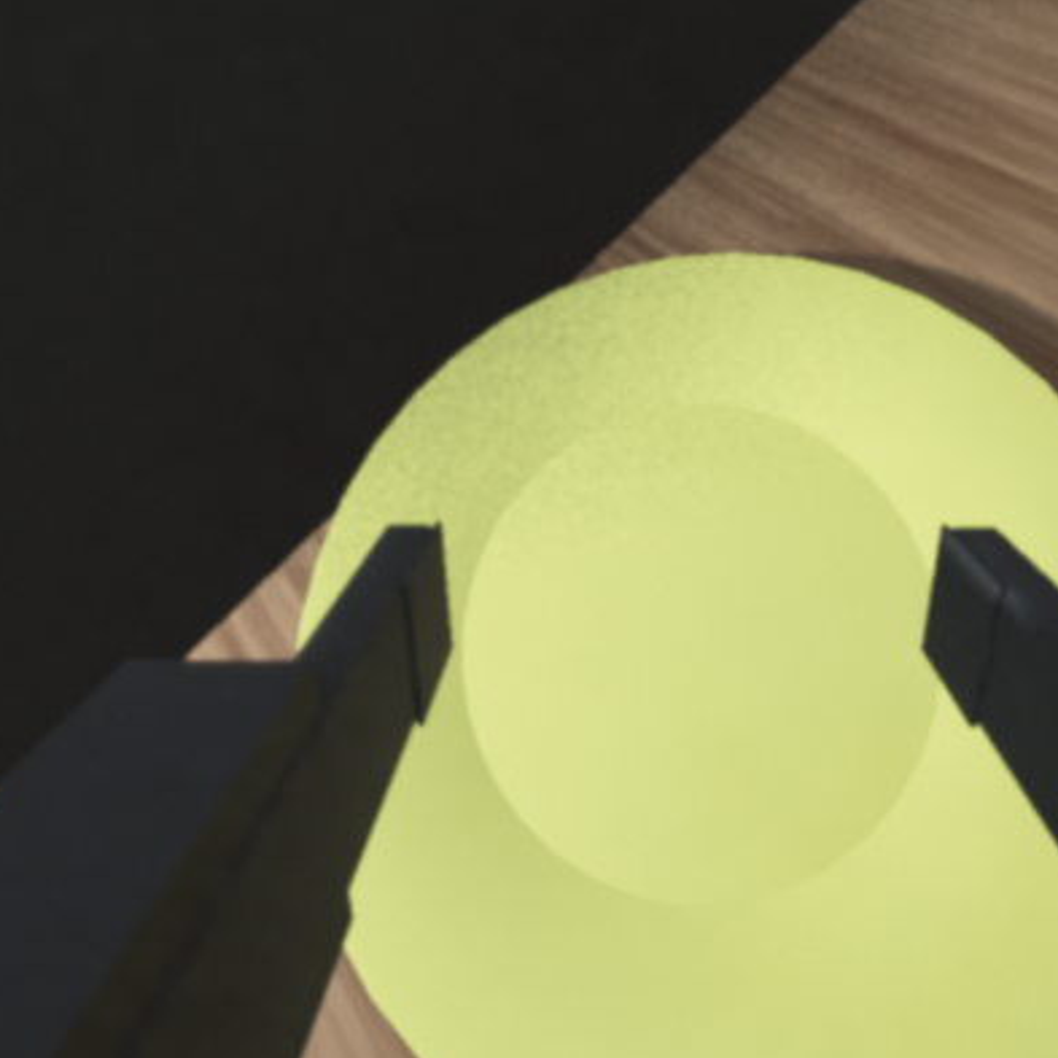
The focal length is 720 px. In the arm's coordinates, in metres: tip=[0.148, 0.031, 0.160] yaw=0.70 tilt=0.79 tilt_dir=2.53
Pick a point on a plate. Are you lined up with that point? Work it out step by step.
Plate: pixel (728, 687)
Where the gripper would land if lowered vertically: (758, 664)
Offset right in the image ≈ -0.009 m
Offset up in the image ≈ -0.006 m
Image right, in the arm's axes = (cos(yaw), sin(yaw)) = (cos(0.70), sin(0.70)) = (0.765, 0.644)
Image up, in the arm's axes = (-sin(yaw), cos(yaw)) = (-0.644, 0.765)
Move = offset right * image right + offset up * image up = -0.009 * (0.765, 0.644) + (-0.006) * (-0.644, 0.765) = (-0.003, -0.010) m
Target = tip + move = (0.148, 0.031) + (-0.003, -0.010) = (0.145, 0.021) m
Distance to move = sqrt((-0.003)^2 + (-0.010)^2) = 0.010 m
Lined up (within 0.02 m)? 0.010 < 0.02, so yes
